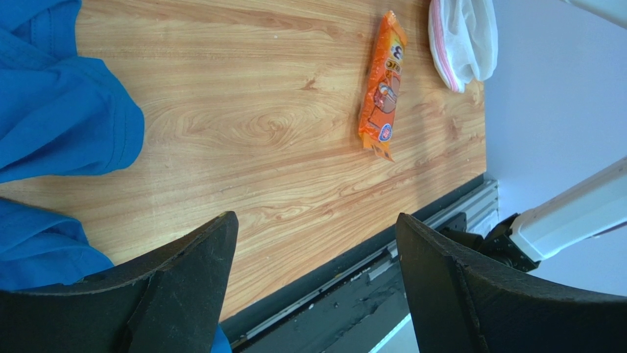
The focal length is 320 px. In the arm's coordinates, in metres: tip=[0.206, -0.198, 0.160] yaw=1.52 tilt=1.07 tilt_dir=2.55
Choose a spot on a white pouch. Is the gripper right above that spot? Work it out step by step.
White pouch: pixel (462, 20)
Where the gripper would land: (190, 198)
Error right in the picture ≈ 0.364 m
Error up in the picture ≈ 0.245 m
Picture right, in the arm's axes = (cos(yaw), sin(yaw)) = (cos(1.52), sin(1.52)) = (0.051, 0.999)
Picture up, in the arm's axes = (-sin(yaw), cos(yaw)) = (-0.999, 0.051)
Move = error right × picture right + error up × picture up = 0.364 × (0.051, 0.999) + 0.245 × (-0.999, 0.051) = (-0.226, 0.376) m
Goal = tip + move = (0.206, -0.198) + (-0.226, 0.376) = (-0.020, 0.178) m
Distance to move = √((-0.226)² + 0.376²) = 0.439 m
Lined up (within 0.02 m)? 0.439 ≥ 0.02, so no
